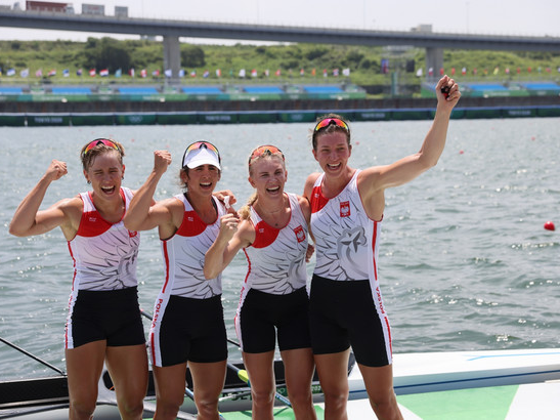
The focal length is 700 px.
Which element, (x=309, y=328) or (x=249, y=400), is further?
(x=249, y=400)

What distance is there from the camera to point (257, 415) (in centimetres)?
442

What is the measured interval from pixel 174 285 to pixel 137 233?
46cm

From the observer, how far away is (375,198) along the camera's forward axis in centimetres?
441

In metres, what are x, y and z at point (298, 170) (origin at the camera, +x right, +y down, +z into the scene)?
(0.71, -1.51, 26.77)

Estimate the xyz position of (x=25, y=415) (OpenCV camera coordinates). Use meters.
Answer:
(-2.06, 1.66, 5.62)

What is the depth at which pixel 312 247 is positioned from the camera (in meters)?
4.83

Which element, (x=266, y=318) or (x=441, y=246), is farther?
(x=441, y=246)

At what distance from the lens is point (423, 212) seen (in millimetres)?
18533

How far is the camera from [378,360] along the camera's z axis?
4.32 metres

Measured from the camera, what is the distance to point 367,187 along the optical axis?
14.4 ft

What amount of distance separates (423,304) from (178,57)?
72306 mm

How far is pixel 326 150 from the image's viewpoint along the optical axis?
4427 millimetres

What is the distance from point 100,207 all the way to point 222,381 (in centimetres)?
137

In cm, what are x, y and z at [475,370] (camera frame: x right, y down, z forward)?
(180, 147, 642)

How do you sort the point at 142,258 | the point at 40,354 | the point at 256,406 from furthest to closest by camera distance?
the point at 142,258
the point at 40,354
the point at 256,406

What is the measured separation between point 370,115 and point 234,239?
58.4 meters

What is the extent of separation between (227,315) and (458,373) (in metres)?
4.47

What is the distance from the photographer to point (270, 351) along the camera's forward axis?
4.50 metres

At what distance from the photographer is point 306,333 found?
4524mm

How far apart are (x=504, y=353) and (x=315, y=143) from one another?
11.7 feet

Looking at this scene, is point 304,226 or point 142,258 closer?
point 304,226

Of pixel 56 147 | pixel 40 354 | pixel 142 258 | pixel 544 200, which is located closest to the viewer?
pixel 40 354
